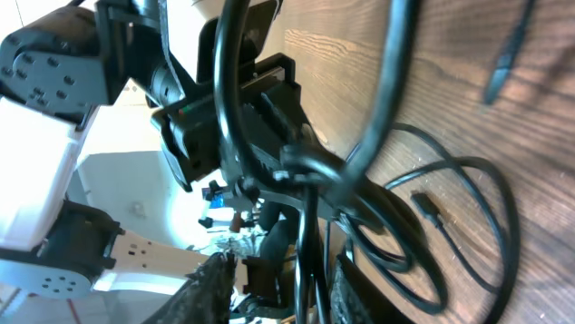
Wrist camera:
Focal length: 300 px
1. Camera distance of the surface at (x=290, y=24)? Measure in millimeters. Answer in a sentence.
The surface at (x=290, y=24) lies at roughly 729 millimetres from the camera.
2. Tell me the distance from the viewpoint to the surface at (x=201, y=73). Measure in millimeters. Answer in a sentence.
As far as I can tell, the surface at (x=201, y=73) is 132 millimetres from the camera.
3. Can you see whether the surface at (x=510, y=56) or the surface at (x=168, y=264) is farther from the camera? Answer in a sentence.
Of the surface at (x=510, y=56) and the surface at (x=168, y=264), the one sitting further away is the surface at (x=168, y=264).
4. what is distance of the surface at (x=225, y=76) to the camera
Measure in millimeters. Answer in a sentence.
The distance between the lens and the surface at (x=225, y=76) is 91 millimetres.
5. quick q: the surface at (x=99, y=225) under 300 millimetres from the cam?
No
